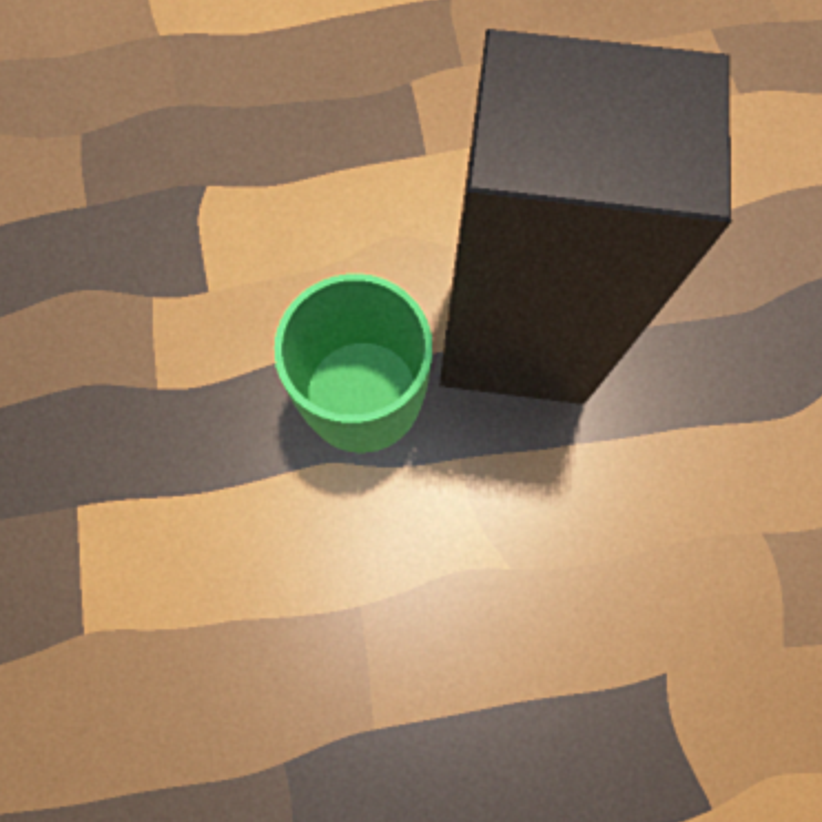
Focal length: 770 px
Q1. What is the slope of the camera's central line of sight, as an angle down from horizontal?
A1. 75°.

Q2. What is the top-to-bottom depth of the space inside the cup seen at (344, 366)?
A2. 5 cm.

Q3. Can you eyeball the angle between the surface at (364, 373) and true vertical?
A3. 90°.

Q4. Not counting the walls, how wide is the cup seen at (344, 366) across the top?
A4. 4 cm.

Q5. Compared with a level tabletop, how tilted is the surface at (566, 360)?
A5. 90°.

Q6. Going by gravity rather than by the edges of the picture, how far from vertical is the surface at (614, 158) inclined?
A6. 90°.

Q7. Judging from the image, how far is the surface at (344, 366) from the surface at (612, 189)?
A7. 14 cm.

